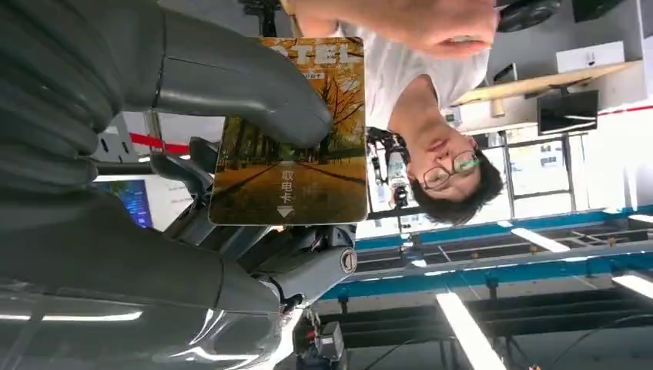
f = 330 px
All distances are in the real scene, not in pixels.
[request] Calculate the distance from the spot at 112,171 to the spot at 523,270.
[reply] 4.33m
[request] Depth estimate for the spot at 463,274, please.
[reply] 4.02m
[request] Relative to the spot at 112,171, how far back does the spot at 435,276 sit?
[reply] 2.91m
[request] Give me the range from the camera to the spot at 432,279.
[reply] 4.06m
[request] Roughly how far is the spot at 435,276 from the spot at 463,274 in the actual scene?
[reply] 0.33m
